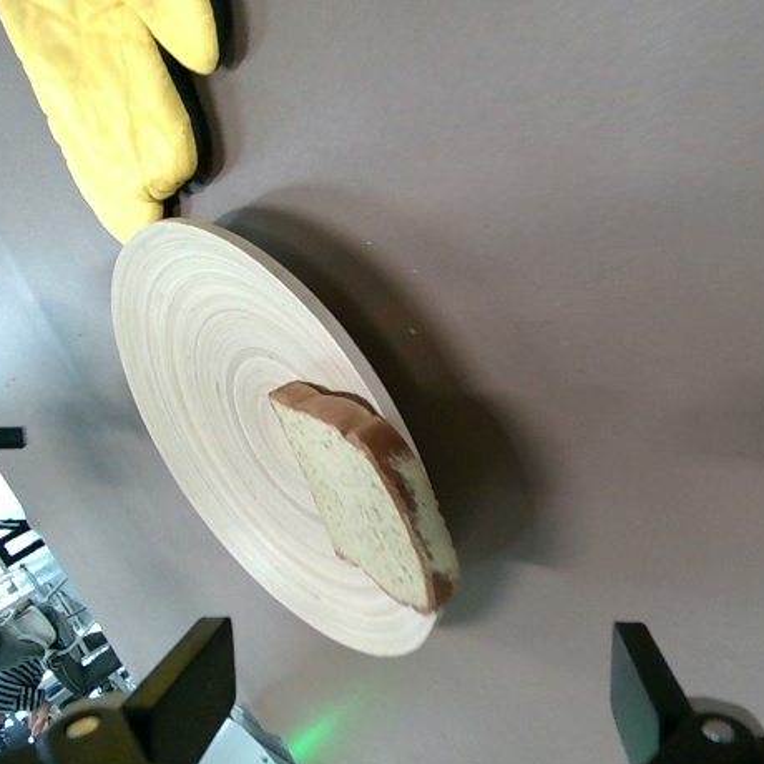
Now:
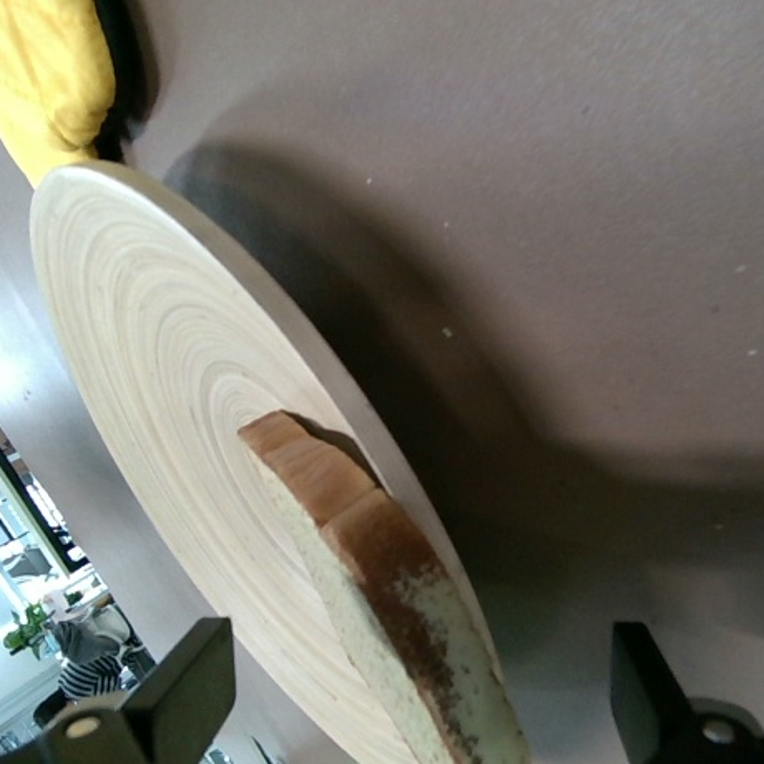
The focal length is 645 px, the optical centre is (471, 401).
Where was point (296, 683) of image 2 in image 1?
[286, 591]
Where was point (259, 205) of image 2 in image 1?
[290, 247]
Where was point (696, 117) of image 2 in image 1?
[534, 234]
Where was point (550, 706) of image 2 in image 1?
[472, 575]
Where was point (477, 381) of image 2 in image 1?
[429, 359]
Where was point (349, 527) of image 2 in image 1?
[363, 431]
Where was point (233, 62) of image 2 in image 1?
[282, 163]
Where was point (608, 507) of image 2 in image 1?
[502, 431]
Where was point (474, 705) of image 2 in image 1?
[428, 523]
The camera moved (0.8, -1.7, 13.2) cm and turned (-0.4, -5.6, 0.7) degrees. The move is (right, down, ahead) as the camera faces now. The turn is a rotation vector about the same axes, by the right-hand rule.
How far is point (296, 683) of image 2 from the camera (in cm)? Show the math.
In image 1: (286, 591)
Lens distortion: small
Corrected for the turn = (286, 591) rotated by (0.4, 5.6, -0.7) degrees = (355, 584)
Shift in y = 584 - 683 = -99 px
Pixels from centre = 584 - 401 = 183 px
Depth = (focal length * move down - pixels from centre * move ahead) / shift = (645 * (-1.7) - 183 * 13.2) / (-99) = (-1096.5 - 2415.6) / (-99) = -3512.1 / (-99) = 35.5 cm
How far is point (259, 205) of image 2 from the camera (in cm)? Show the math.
In image 1: (290, 247)
Lens distortion: small
Corrected for the turn = (290, 247) rotated by (0.4, 5.6, -0.7) degrees = (354, 248)
Shift in x = 354 - 259 = 95 px
Pixels from centre = 354 - 471 = -117 px
Depth = (focal length * move right - pixels from centre * move ahead) / shift = (645 * 0.8 - (-117) * 13.2) / 95 = (516 - (-1544.4)) / 95 = 2060.4 / 95 = 21.7 cm
